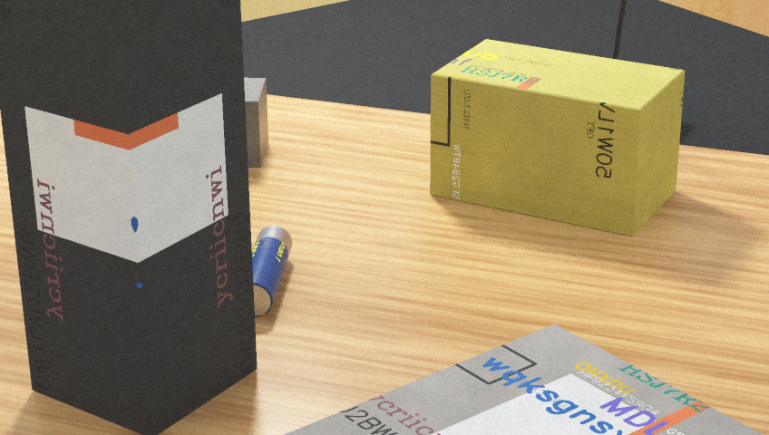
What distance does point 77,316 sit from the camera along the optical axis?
0.646 metres

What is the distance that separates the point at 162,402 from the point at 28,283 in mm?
76

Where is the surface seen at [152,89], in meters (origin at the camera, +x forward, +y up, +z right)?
(0.596, 0.049, -0.088)

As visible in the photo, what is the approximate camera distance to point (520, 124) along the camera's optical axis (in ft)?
2.720

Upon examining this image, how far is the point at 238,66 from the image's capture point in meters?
0.636

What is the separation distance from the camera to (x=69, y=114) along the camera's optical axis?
0.606m

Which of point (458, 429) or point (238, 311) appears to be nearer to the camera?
point (458, 429)

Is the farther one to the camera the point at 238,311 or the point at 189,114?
the point at 238,311

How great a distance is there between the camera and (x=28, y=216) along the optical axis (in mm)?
642

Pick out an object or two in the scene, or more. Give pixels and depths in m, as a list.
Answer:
- battery (268, 265): 0.755 m

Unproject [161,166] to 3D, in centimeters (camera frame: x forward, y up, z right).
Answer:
(61.1, 2.0, -8.7)

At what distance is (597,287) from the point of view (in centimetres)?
77.0

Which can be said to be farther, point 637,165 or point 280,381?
point 637,165

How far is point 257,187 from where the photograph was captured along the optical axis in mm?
886

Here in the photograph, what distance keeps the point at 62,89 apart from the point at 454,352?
219 millimetres

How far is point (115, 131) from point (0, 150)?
36.8cm

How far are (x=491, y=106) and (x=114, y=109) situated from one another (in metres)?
0.291

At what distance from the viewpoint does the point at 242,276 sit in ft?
2.205
